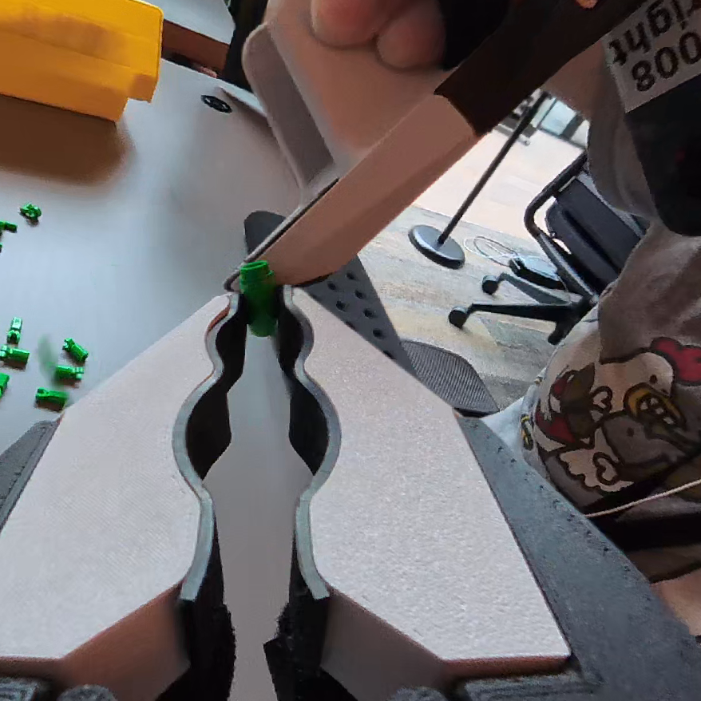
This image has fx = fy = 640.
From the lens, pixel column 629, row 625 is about 71 millimeters away.
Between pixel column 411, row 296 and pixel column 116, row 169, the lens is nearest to pixel column 116, row 169.
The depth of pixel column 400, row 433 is 94 millimeters.
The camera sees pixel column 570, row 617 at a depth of 71 millimeters.
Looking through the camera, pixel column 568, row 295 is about 2612 millimeters away.
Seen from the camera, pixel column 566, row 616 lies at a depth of 71 millimeters.
